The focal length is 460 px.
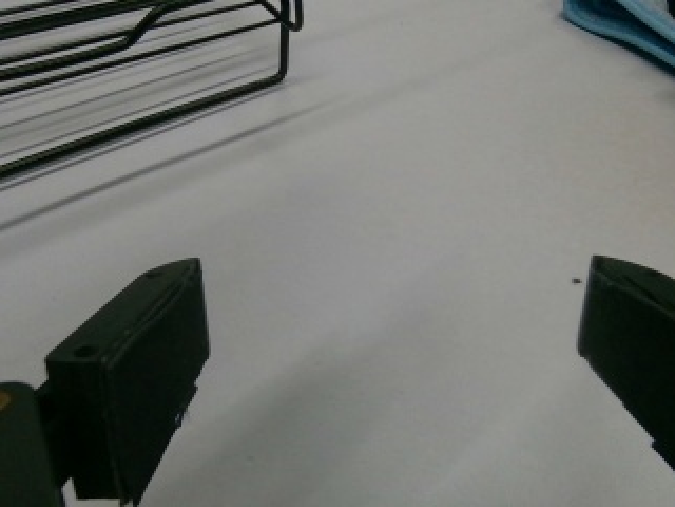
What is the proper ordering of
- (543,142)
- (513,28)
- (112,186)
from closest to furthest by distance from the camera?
(112,186) < (543,142) < (513,28)

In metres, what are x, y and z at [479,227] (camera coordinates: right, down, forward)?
(0.057, -0.010, 0.181)

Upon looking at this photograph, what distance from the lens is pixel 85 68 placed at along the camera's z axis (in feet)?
0.731

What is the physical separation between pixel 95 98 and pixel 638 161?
10.09 inches

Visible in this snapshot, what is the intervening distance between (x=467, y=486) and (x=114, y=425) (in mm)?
97

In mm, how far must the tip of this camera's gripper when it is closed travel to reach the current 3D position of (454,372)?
49

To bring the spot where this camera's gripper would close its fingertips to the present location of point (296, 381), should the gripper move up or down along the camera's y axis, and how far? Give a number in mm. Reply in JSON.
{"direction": "down", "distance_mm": 32}

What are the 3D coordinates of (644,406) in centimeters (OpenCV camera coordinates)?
(5.3, 2.7, 7.8)

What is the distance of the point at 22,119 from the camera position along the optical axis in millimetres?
197

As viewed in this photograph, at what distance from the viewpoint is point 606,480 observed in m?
0.126

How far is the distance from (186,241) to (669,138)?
9.40 inches

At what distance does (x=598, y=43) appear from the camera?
0.285m

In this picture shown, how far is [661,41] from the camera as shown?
0.898 ft

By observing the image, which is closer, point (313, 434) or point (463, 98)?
point (313, 434)

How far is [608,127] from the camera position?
230mm

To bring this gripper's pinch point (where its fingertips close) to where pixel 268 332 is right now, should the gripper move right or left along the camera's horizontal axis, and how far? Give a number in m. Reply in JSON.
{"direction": "left", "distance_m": 0.034}

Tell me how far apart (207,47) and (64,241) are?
13.7cm

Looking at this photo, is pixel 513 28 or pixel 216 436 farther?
pixel 513 28

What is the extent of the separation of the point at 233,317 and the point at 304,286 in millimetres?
26

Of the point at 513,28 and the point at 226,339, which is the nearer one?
the point at 226,339

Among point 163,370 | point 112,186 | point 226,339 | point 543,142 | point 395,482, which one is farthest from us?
point 543,142

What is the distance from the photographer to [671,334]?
0.071 meters

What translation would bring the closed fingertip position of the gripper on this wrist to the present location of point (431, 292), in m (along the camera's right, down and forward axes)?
(0.021, 0.007, 0.048)

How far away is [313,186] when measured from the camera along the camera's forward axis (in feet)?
0.613

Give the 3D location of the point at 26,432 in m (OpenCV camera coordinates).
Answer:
(-0.037, 0.021, 0.054)

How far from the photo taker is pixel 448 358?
0.476 ft

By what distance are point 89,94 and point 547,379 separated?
0.738 feet
